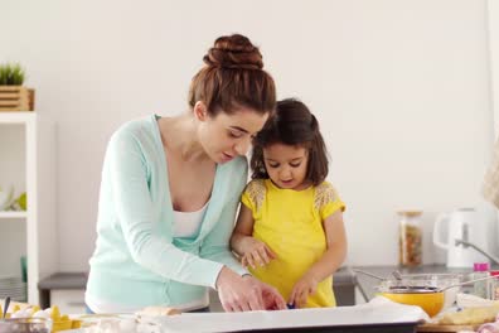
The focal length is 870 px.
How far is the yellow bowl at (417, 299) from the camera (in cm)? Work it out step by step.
Endpoints: (382, 294), (445, 294)
Actual size ≈ 12.4 cm
Apparent size = 445 - 382 = 63 px
Distance from the camera = focal length · actual size / apparent size = 870 · 12.4 / 63 = 171.2 cm
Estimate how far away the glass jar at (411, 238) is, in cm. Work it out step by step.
Endpoints: (410, 210), (410, 267)
Actual size ≈ 24.4 cm
Apparent size = 267 - 210 = 57 px
Distance from the camera = focal length · actual size / apparent size = 870 · 24.4 / 57 = 372.4 cm
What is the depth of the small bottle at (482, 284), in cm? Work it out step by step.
Endpoints: (480, 262), (478, 296)
Actual size ≈ 8.2 cm
Apparent size = √((480 - 478)² + (296 - 262)²) = 34 px
Distance from the camera = focal length · actual size / apparent size = 870 · 8.2 / 34 = 209.8 cm
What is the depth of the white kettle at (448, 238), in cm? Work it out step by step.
Endpoints: (460, 207), (460, 268)
Actual size ≈ 25.3 cm
Apparent size = 268 - 207 = 61 px
Distance from the camera = focal length · actual size / apparent size = 870 · 25.3 / 61 = 360.8 cm
